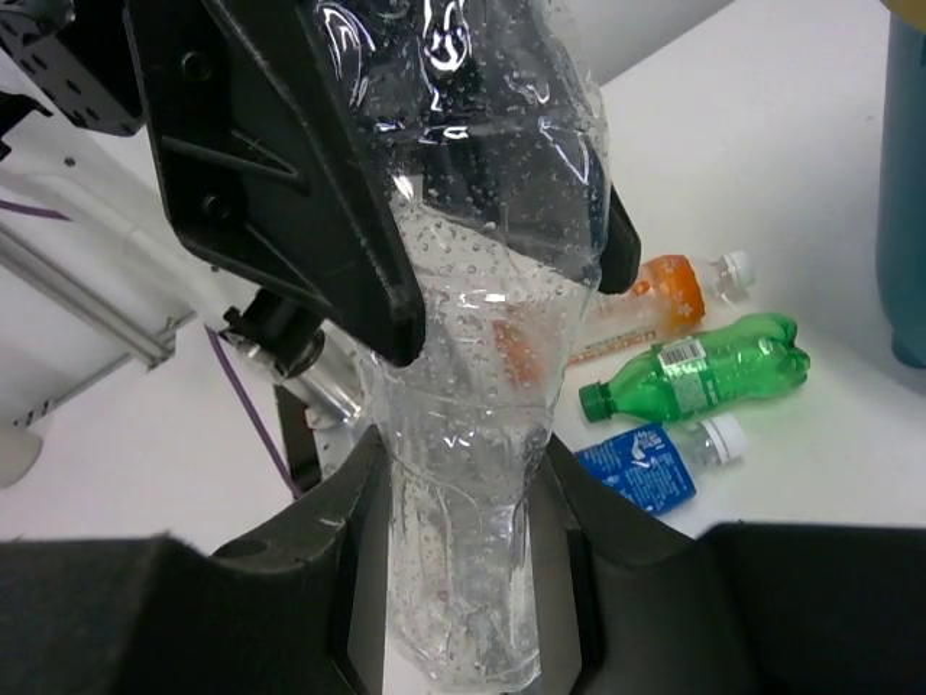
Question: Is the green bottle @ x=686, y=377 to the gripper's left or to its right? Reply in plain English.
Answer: From what I can see, right.

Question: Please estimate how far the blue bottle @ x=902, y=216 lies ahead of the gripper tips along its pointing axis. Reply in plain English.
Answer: 0.173 metres in the pointing direction.

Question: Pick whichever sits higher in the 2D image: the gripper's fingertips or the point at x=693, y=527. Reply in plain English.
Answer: In the 2D image, the gripper's fingertips appear higher than the point at x=693, y=527.

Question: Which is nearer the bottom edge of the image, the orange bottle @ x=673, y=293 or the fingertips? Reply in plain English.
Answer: The fingertips are closer to the bottom edge than the orange bottle @ x=673, y=293.

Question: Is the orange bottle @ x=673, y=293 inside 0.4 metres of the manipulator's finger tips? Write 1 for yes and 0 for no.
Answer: 1

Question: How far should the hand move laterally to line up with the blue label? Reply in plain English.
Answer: I'd say 0.112 metres right.

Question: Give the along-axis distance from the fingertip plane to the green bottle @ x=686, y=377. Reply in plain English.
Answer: Around 0.168 metres to go.

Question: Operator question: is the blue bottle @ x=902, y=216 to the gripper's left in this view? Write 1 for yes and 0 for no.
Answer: 0

